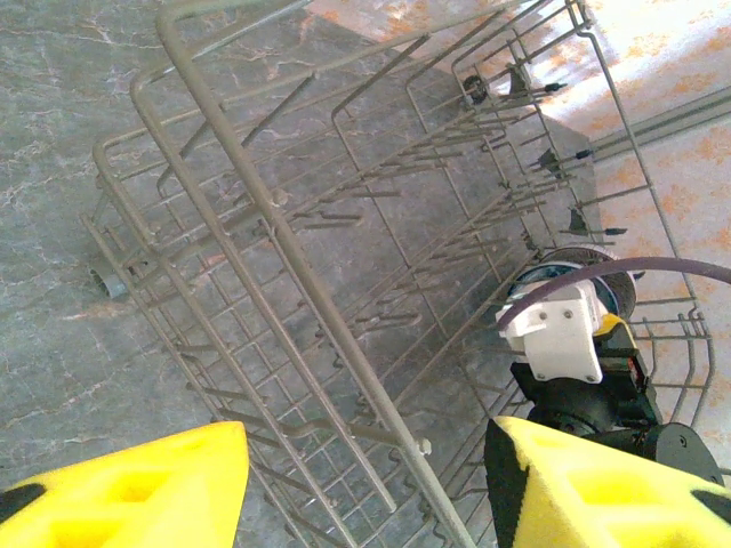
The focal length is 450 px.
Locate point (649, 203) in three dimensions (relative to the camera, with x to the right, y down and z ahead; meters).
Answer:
(0.484, -0.119, 0.745)

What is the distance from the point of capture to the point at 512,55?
0.534m

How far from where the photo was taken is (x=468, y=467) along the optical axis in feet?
1.578

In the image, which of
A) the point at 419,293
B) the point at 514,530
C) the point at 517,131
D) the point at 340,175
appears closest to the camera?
the point at 514,530

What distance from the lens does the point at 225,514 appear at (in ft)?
0.269

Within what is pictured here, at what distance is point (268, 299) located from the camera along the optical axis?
38.1 cm

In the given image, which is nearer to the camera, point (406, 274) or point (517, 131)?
point (406, 274)

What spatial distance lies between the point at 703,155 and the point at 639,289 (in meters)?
0.225

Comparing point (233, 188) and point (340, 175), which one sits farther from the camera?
point (340, 175)

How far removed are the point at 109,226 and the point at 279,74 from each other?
0.220 m

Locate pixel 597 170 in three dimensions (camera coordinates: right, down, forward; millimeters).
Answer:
(435, -191, 815)

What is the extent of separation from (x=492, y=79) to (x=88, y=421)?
21.57 inches

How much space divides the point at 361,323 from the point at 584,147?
1.863ft

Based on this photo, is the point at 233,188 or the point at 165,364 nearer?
the point at 165,364

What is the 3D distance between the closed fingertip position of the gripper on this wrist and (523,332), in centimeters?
27.4

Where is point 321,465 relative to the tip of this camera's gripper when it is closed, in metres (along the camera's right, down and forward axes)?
(-0.034, 0.128, 0.290)

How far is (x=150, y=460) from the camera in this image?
0.072 meters

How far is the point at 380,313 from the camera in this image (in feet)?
1.464

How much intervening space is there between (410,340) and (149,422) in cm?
25.3

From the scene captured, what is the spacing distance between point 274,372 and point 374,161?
0.242 m

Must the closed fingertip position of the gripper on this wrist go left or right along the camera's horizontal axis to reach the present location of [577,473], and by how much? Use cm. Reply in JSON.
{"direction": "right", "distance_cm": 3.3}

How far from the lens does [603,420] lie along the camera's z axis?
0.324 metres

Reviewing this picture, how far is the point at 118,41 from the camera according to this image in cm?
34.3

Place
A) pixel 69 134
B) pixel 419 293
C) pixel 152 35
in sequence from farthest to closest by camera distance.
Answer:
1. pixel 419 293
2. pixel 152 35
3. pixel 69 134

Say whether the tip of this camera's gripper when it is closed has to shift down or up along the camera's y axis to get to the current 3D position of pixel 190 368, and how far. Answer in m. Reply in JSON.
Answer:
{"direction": "down", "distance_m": 0.035}

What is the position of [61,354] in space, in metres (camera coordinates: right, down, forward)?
(-0.195, 0.052, 0.290)

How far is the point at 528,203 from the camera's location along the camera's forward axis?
62.8 cm
